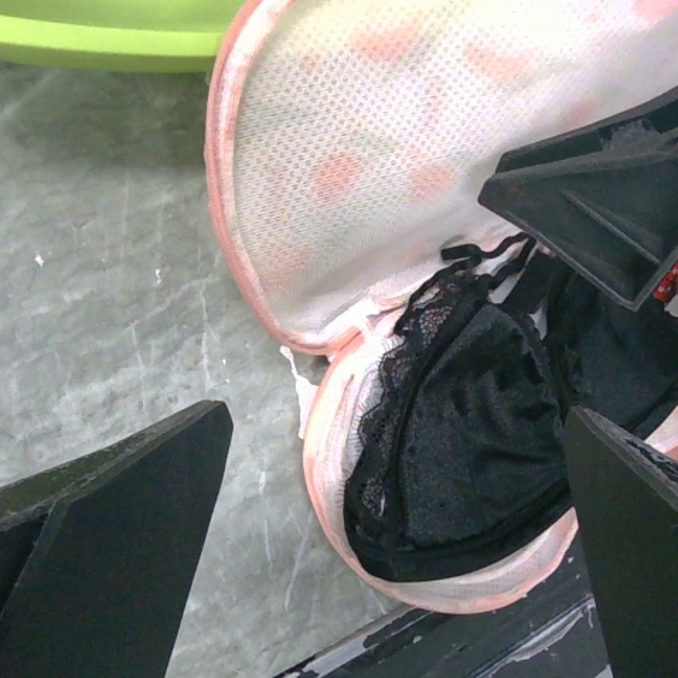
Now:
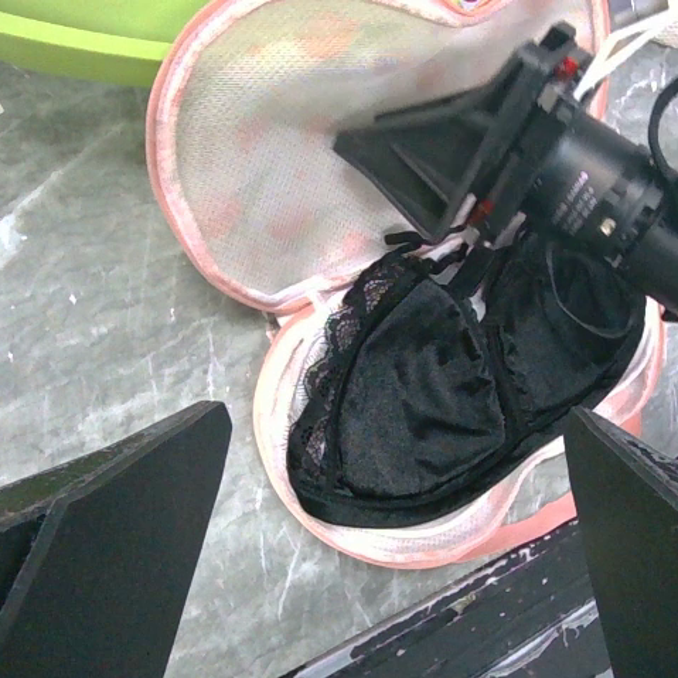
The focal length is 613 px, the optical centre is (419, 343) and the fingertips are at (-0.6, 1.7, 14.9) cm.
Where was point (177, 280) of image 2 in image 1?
[163, 236]
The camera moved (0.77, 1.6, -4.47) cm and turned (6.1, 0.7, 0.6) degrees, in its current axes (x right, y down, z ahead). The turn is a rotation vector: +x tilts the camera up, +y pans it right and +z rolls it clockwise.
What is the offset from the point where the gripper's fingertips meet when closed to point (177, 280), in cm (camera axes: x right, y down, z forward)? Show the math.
In image 1: (163, 236)
Lens distortion: small
With the camera's turn undone = (163, 236) rotated by (-6.1, -0.7, -0.6) degrees = (157, 305)
Disparity in y = 305 - 280 = 25 px
Pixels from centre = 305 - 343 = -38 px
Depth = (focal length × move down - pixels from centre × move ahead) / disparity = (613 × 1.6 - (-38) × (-4.47)) / 25 = (980.8 - 169.86) / 25 = 810.94 / 25 = 32.4 cm
Right of the camera = (x - centre x) × depth / focal length = (177 - 419) × 32.4 / 613 = -12.8 cm
Down from the camera = (y - centre y) × depth / focal length = (280 - 343) × 32.4 / 613 = -3.3 cm
Offset = (right, down, depth) - fingertips = (-12.8, -3.3, 32.4) - (-0.6, 1.7, 14.9) = (-12.2, -5.0, 17.5) cm
Between the fingers? no
